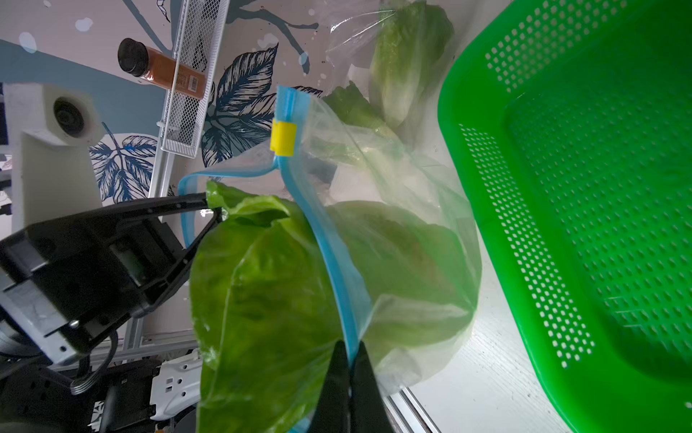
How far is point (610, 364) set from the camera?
0.710ft

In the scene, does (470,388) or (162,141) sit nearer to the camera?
(470,388)

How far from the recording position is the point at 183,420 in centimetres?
36.2

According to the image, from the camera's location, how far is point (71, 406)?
276mm

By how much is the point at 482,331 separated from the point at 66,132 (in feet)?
1.434

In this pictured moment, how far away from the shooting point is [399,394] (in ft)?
1.342

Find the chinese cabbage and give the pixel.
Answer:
(262, 299)

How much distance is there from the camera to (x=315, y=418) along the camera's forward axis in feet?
0.204

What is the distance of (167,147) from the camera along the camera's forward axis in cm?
43.9

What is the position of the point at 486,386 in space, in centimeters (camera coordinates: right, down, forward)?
(17.8, 20.6, 30.9)

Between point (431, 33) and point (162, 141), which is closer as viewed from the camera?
point (431, 33)

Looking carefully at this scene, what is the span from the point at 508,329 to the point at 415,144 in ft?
0.992

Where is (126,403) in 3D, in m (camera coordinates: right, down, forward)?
(-0.314, 0.250, 0.344)

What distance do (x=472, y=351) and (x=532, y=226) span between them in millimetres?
176

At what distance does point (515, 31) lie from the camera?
25.8cm

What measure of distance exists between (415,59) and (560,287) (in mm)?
339

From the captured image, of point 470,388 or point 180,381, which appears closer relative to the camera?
point 470,388

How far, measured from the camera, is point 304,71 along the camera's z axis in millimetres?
581

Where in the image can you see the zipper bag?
(430, 179)
